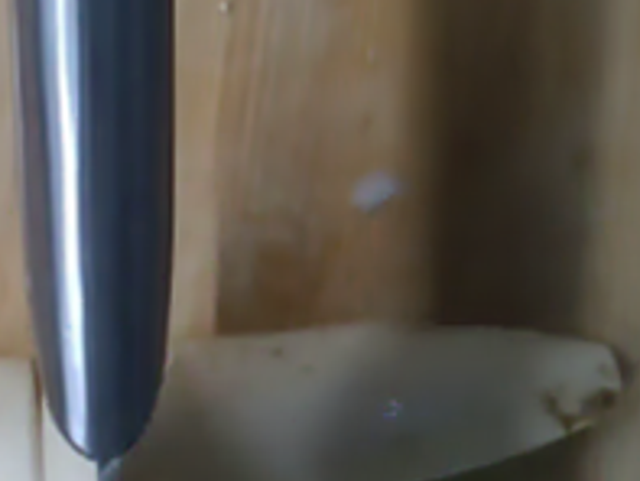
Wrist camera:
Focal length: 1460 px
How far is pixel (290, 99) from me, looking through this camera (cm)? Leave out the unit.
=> 29.6
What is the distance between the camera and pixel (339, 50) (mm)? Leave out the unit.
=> 296
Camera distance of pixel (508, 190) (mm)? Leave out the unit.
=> 303
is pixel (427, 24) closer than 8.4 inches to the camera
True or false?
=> False
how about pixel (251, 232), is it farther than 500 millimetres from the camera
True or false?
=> False
